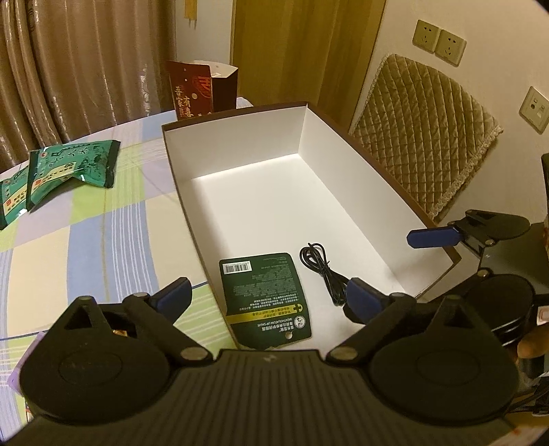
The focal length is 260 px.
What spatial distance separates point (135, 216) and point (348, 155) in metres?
0.336

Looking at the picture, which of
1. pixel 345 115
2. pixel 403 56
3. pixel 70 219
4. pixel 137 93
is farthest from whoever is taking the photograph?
pixel 137 93

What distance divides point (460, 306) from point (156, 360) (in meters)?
0.102

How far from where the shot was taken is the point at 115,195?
0.383 meters

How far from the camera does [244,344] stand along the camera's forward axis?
0.238m

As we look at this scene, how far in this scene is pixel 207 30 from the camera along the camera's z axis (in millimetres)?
603

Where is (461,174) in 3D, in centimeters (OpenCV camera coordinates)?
(49.5, -11.2, 51.8)

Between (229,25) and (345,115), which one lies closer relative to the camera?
(229,25)

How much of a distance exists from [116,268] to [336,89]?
0.807 meters

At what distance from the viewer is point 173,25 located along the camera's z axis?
950 millimetres

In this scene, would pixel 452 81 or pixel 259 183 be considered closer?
pixel 259 183

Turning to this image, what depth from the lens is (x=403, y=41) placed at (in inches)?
22.50

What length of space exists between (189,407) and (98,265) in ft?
1.137

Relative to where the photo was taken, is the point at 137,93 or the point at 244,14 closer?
the point at 244,14

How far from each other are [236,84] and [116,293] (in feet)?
1.307

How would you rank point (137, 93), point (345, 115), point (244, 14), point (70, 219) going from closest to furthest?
point (70, 219) < point (244, 14) < point (345, 115) < point (137, 93)

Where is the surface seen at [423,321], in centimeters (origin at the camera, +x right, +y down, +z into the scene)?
(5.6, 3.8, 7.6)

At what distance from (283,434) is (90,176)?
0.483 meters

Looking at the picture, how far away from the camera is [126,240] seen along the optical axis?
0.334 metres

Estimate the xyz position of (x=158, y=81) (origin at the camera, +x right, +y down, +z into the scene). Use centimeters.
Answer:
(-60.9, -74.9, 116.5)

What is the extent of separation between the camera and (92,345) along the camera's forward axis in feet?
0.171

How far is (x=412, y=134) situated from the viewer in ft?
2.076

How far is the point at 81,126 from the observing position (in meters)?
1.111
